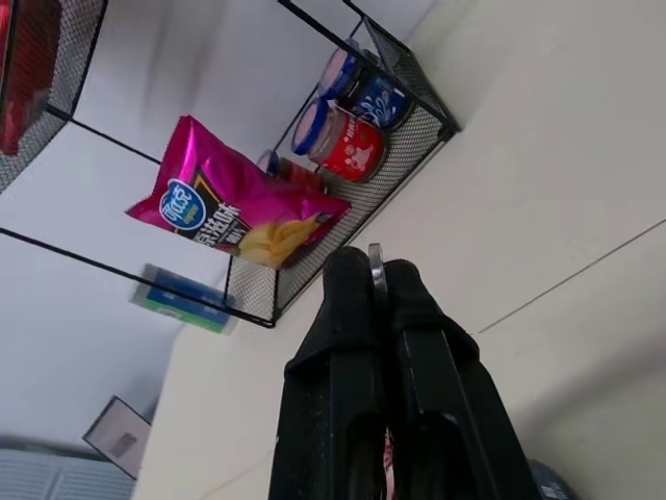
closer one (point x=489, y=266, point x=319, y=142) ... Point x=489, y=266
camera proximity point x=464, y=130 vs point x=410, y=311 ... Point x=410, y=311
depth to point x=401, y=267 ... 3.6in
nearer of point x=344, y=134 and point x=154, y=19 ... Point x=344, y=134
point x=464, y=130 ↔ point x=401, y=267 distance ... 10.1in
